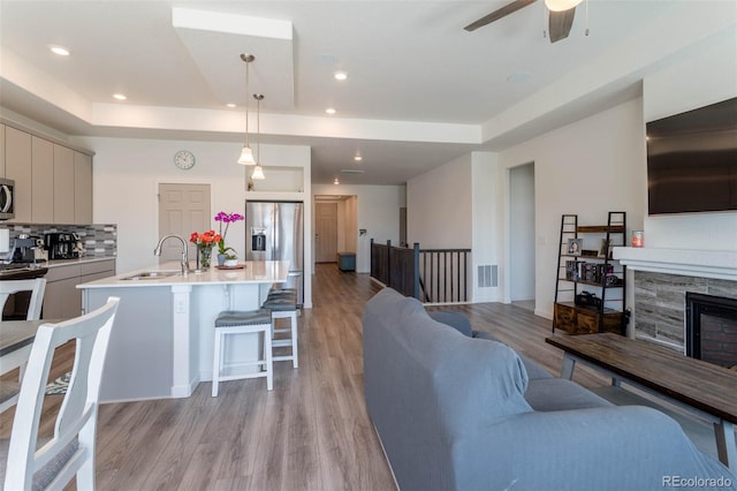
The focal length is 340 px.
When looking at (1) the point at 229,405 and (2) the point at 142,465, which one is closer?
(2) the point at 142,465

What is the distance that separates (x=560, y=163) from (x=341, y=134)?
10.3 ft

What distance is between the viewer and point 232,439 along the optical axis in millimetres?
2064

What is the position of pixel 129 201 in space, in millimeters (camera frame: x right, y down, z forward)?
(-3574, -663, 5082)

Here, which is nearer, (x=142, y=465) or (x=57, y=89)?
(x=142, y=465)

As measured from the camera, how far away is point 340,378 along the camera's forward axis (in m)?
2.94

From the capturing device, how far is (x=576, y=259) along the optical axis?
14.5 ft

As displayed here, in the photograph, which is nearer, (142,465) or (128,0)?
(142,465)

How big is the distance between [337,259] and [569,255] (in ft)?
27.9

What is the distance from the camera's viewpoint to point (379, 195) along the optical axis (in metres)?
10.6

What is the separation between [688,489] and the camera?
108cm

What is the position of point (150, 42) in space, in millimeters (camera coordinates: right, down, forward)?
(-1928, -1796, 3002)

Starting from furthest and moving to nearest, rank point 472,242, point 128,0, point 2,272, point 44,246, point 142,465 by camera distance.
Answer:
point 472,242 → point 44,246 → point 2,272 → point 128,0 → point 142,465

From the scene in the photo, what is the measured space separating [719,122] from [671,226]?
921 mm

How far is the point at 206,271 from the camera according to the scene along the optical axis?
10.6 ft

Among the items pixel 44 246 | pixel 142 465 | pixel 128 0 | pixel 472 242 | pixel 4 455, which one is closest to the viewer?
pixel 4 455

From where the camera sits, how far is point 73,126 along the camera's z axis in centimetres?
448

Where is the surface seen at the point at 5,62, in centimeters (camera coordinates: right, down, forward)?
(-336, -169, 314)

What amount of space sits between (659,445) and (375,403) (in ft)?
4.23

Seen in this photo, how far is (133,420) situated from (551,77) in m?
4.98

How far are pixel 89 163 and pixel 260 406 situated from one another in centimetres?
469

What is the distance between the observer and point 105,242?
5051 mm

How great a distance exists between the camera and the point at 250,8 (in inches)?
101
